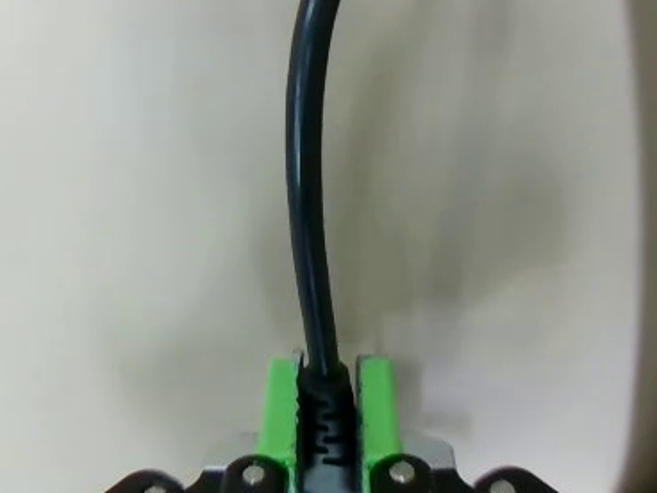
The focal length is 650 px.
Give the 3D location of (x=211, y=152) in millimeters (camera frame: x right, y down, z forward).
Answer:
(-29, -23, 157)

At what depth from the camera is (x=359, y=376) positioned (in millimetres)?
136

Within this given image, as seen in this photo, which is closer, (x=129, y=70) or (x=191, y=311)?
(x=129, y=70)

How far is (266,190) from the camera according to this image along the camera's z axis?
16.1 centimetres

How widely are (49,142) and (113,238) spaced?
0.100ft

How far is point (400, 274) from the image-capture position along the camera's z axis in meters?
0.170

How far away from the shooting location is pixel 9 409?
18.6 centimetres

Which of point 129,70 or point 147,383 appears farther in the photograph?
point 147,383

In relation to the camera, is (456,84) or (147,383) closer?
(456,84)

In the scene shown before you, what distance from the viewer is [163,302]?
0.564 ft

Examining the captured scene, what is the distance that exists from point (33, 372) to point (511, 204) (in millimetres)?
146

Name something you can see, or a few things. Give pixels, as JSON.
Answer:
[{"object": "thin black cable", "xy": [306, 140]}]

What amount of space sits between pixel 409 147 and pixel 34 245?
0.339ft

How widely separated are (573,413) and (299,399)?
10.4 cm

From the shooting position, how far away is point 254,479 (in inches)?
4.01

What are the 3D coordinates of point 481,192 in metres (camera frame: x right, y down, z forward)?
(0.039, -0.014, 0.162)

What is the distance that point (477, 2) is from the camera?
0.144 meters

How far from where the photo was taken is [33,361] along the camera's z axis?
0.587 feet
